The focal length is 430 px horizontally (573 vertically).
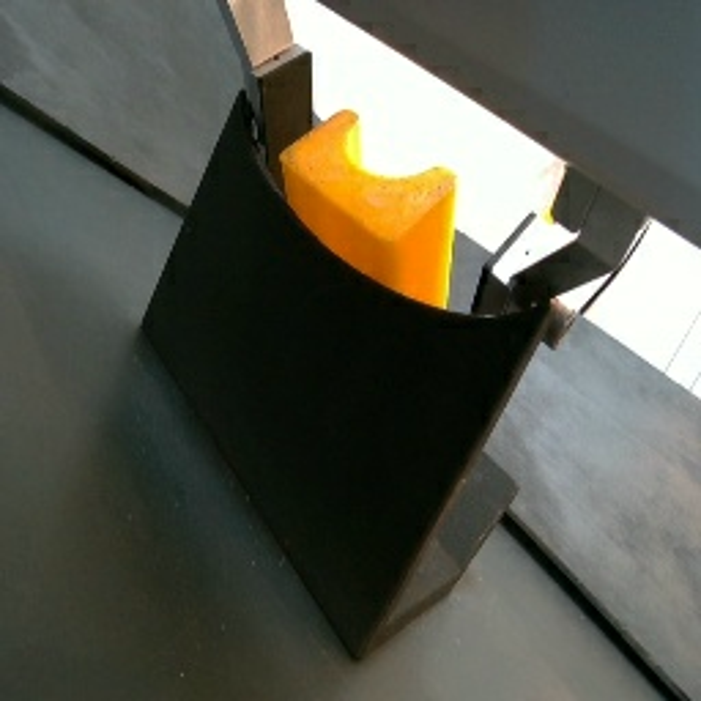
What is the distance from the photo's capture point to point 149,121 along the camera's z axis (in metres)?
0.355

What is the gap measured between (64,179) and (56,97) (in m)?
0.090

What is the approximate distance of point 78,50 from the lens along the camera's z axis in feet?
1.014

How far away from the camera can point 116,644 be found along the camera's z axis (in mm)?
67

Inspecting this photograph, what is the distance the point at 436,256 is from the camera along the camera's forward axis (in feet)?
0.405

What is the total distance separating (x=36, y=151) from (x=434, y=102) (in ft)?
1.765

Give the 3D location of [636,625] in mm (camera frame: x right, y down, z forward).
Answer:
(177, 122, 255)

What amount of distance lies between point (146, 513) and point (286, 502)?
3.7 cm

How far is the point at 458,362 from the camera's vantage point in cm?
9.8

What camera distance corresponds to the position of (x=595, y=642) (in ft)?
0.765

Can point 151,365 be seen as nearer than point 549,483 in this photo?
Yes

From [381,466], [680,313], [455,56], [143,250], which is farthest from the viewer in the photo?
[680,313]

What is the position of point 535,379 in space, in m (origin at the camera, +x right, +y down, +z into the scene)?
(0.164, 0.016, 0.362)

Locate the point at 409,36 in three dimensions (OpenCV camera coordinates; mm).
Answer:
(13, -45, 80)

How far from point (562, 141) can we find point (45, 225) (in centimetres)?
18.9

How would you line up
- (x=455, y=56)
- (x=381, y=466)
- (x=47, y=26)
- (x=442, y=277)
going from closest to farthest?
(x=455, y=56) < (x=381, y=466) < (x=442, y=277) < (x=47, y=26)

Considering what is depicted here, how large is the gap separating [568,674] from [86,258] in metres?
0.235

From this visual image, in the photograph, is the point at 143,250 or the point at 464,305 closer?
the point at 143,250

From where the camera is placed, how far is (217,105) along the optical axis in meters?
0.427

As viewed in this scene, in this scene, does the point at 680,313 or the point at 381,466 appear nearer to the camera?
the point at 381,466

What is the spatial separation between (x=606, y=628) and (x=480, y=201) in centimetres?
41.3

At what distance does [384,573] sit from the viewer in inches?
3.93

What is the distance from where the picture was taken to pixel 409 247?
0.115 metres
